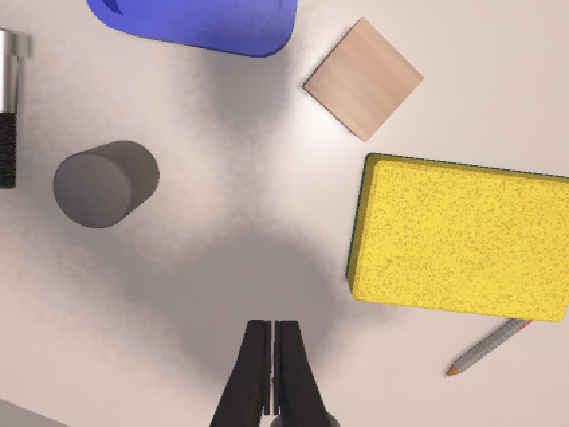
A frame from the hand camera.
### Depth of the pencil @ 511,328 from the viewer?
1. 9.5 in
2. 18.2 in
1. 9.5 in

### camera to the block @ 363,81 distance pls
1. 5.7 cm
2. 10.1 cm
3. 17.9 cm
3. 17.9 cm

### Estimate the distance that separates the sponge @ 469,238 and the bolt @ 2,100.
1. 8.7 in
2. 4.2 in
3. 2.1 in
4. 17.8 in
1. 8.7 in

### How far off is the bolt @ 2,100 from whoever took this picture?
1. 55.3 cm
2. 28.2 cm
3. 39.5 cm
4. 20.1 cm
4. 20.1 cm

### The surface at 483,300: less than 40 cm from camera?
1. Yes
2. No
1. Yes

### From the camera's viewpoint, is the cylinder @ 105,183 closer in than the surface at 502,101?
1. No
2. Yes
2. Yes

